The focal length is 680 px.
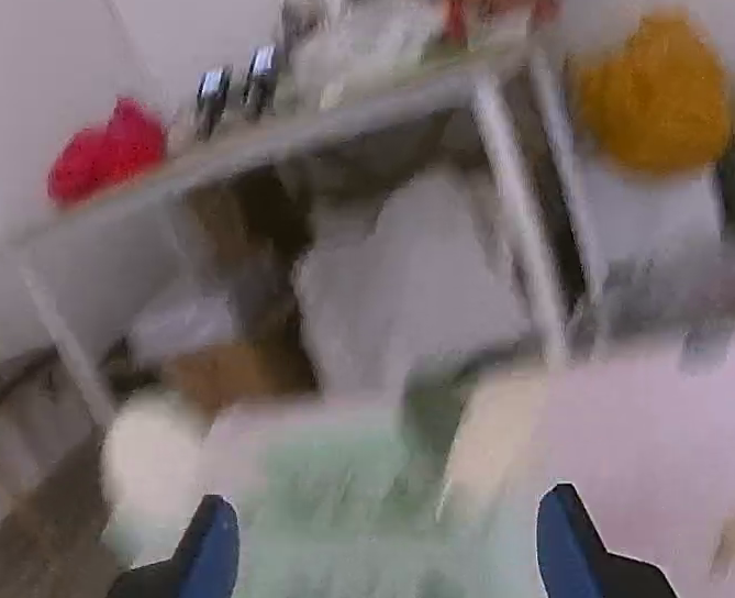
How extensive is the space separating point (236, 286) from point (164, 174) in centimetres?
43.1

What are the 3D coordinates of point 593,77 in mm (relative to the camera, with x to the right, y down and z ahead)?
(542, -542, 1515)

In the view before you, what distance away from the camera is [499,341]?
1.530 m

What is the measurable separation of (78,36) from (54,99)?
0.302 meters

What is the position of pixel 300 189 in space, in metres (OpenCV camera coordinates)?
(-0.227, -0.372, 2.275)

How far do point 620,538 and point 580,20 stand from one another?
180.0 cm

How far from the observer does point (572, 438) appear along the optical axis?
42.6 cm

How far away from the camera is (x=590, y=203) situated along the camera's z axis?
1.609m

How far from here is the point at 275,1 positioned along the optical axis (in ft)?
6.926

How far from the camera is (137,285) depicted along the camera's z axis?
2.280 metres

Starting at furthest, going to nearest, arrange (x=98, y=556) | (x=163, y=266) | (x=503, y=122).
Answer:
(x=163, y=266) → (x=98, y=556) → (x=503, y=122)

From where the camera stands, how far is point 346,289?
4.911 feet

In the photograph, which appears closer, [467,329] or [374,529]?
[374,529]

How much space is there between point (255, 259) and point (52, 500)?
0.908 m

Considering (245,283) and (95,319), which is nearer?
(245,283)

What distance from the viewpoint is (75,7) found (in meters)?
2.196

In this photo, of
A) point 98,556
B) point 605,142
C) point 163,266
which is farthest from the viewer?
point 163,266

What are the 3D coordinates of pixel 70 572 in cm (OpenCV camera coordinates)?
(-67.5, 60.5, 133.3)

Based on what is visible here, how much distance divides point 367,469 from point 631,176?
4.811 ft

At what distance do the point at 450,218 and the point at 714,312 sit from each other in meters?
0.620

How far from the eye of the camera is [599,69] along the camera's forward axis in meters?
1.503

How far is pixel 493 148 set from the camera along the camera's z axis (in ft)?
2.922

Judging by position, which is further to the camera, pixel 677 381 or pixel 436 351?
pixel 436 351
